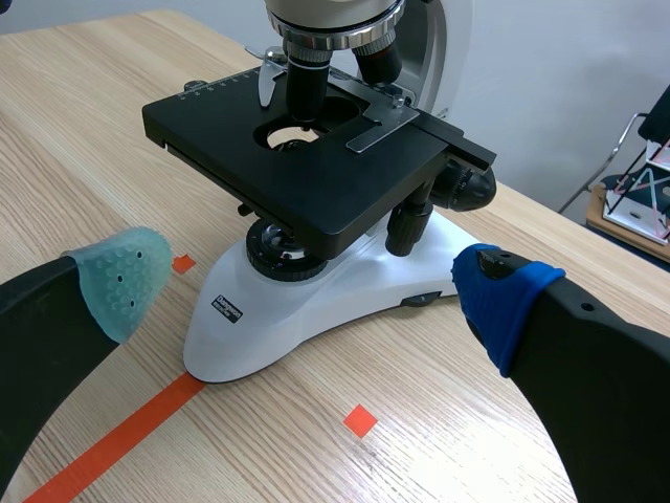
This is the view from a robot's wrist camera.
Give me the range from the camera to pixel (380, 409). Measure in inches. Return JSON. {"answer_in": 12.8}
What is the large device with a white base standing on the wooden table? A microscope
Tell me which of the microscope at (314, 232) and pixel (340, 365) sits nearer to the lens. Return JSON. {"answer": "microscope at (314, 232)"}
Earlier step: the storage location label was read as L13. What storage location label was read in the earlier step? The storage location label was read as L13.
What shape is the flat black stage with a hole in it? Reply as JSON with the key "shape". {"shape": "rectangular"}
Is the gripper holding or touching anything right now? No, the gripper's fingers are open and not holding anything.
